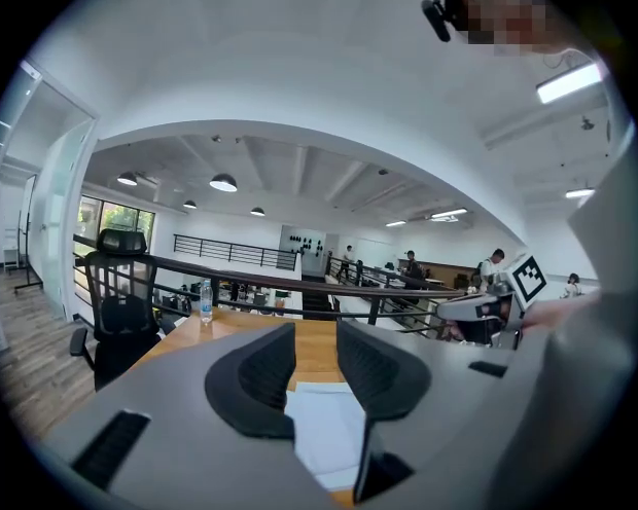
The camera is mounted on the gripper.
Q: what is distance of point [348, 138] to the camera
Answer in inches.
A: 40.7 inches.
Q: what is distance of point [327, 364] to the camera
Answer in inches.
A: 23.6 inches.
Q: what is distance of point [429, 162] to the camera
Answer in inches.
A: 48.3 inches.
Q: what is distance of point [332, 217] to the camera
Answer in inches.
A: 277.1 inches.
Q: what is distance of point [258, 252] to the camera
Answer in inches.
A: 264.5 inches.
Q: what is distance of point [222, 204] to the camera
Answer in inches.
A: 228.0 inches.
